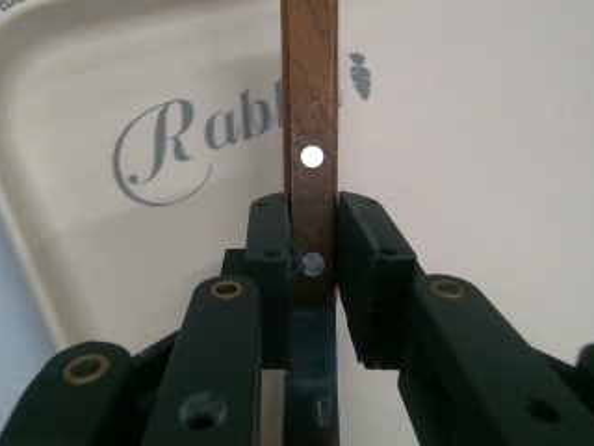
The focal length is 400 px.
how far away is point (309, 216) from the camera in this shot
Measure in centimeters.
9.4 centimeters
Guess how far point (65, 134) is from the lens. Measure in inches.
4.5 inches
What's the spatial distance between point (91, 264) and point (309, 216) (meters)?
0.062 meters
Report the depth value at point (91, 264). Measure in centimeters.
10.7 centimeters
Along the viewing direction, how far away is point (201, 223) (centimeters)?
12.0 centimeters
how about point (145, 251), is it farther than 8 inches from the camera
no
